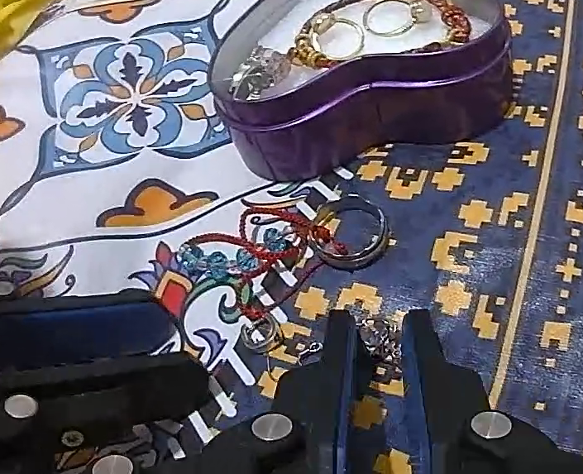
In terms of distance to the camera, which is greater: the spot at (565, 173) or the spot at (375, 169)?

the spot at (375, 169)

Depth to the spot at (1, 72), please. Report lengths in cm.

21.3cm

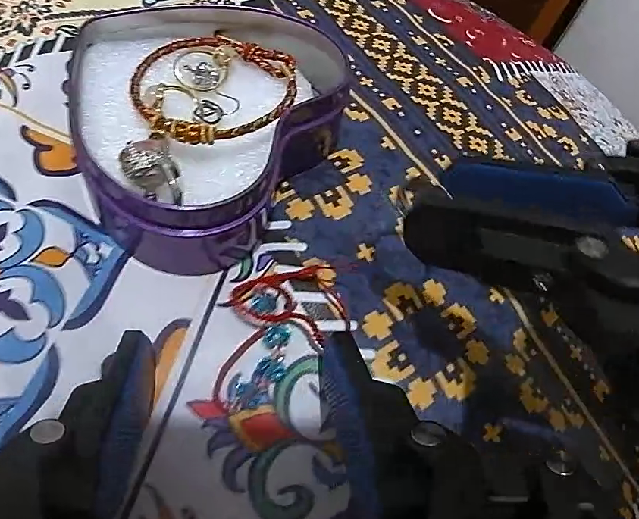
Depth to the spot at (85, 104), please. Report lengths in cm.

13.4cm

